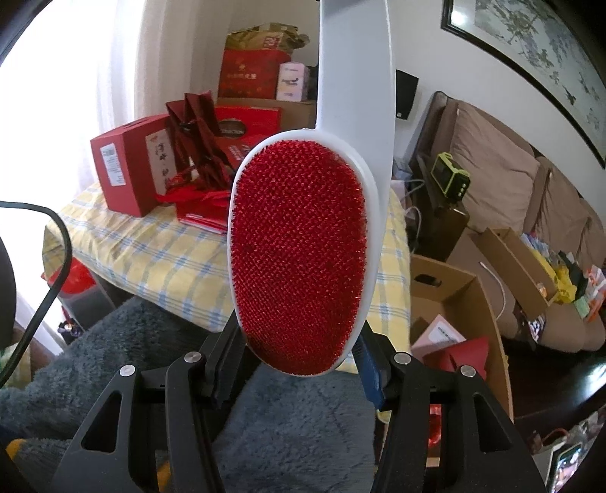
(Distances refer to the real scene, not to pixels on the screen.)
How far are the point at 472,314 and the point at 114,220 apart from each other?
674mm

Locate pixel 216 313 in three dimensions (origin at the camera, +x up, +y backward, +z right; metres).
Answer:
(-0.053, -0.188, -0.069)

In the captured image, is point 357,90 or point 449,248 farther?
point 449,248

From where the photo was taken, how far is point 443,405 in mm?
57

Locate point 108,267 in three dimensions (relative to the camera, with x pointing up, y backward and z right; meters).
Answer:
(-0.019, -0.203, -0.217)

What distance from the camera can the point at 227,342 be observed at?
8.4 centimetres

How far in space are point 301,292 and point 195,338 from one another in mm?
181

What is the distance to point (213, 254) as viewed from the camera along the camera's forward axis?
9.21 inches

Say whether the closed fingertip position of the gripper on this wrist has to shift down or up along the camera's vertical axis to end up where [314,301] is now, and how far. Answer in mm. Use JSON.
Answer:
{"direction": "up", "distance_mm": 19}

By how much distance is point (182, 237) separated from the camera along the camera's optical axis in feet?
0.812

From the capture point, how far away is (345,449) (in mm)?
127

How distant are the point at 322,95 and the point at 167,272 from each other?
0.691ft

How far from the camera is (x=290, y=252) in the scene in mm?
73

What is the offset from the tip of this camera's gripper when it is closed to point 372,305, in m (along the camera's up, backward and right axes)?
(-0.015, -0.083, 0.071)

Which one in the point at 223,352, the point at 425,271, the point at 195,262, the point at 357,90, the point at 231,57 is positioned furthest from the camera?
the point at 231,57

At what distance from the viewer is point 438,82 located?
0.773 metres

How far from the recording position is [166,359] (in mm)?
177

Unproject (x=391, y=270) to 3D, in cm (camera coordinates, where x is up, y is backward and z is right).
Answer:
(-2.1, -25.4, 10.9)

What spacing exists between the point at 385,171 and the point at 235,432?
0.679ft

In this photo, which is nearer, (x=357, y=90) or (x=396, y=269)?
(x=357, y=90)

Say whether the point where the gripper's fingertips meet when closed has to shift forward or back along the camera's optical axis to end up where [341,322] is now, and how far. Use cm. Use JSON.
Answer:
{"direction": "back", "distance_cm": 5.0}

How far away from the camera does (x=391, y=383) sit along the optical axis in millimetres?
66

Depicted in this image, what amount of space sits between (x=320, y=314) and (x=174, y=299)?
0.166 meters

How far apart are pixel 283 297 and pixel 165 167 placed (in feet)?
0.989

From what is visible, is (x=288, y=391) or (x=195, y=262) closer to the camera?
(x=288, y=391)

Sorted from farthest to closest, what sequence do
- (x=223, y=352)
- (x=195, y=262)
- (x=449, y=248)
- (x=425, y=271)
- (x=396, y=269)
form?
(x=449, y=248), (x=425, y=271), (x=396, y=269), (x=195, y=262), (x=223, y=352)

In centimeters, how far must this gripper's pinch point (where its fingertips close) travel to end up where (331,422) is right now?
9.9
